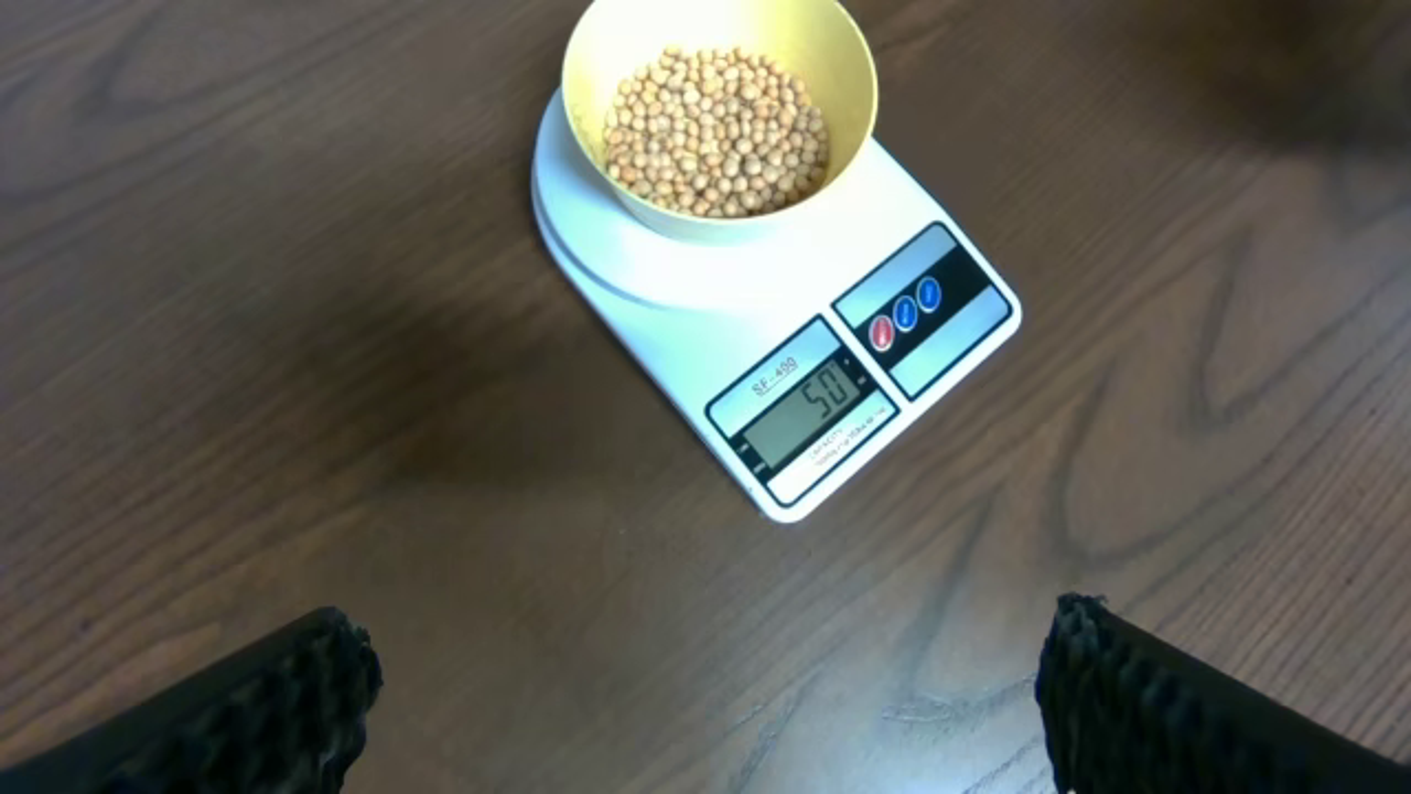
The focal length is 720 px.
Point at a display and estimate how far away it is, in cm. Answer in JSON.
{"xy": [816, 404], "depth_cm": 30.5}
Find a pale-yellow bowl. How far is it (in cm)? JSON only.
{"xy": [841, 73], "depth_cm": 28.9}
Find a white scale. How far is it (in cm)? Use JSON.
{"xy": [805, 331], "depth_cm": 31.0}
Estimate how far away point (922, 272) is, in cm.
32.0
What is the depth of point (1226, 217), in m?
0.357
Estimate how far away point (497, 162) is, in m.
0.348
